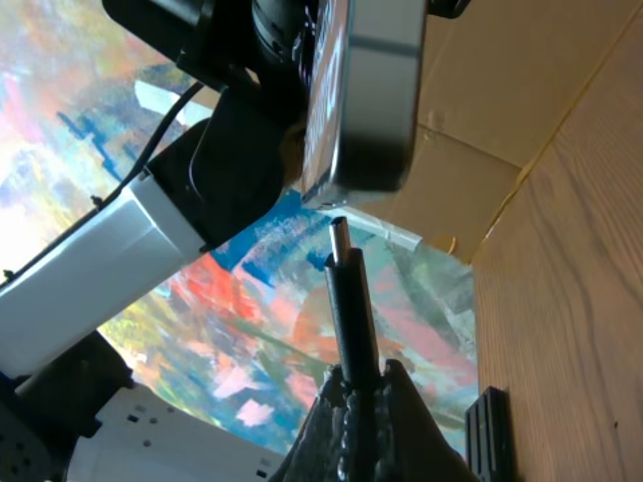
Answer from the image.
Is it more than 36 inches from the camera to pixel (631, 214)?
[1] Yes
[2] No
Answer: [2] No
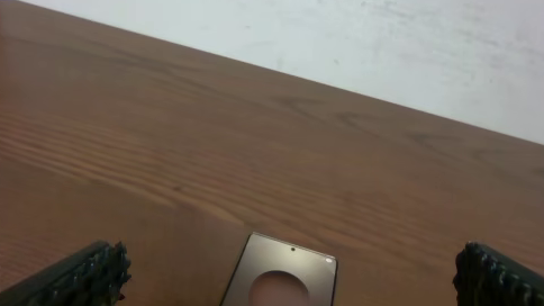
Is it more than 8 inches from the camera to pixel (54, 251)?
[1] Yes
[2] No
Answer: [1] Yes
